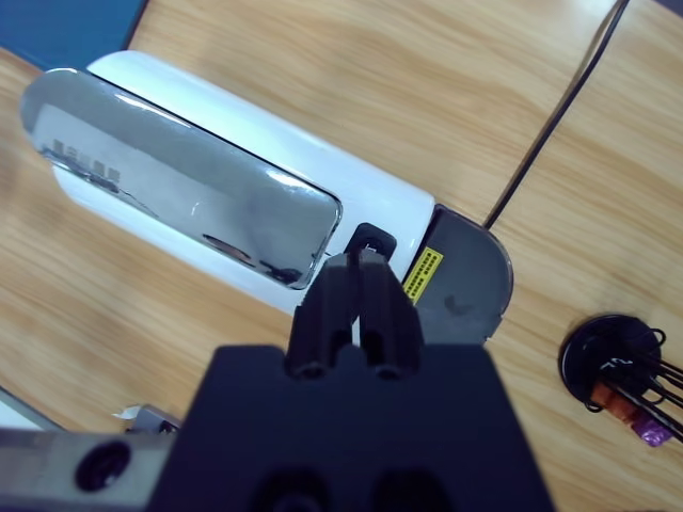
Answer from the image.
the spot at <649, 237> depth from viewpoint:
33.7 centimetres
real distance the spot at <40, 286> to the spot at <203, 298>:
23.3 centimetres
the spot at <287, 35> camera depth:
34.8 centimetres
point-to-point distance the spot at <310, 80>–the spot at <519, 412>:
45.5 centimetres
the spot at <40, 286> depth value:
41.5 centimetres
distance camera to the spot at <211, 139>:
15.0 centimetres
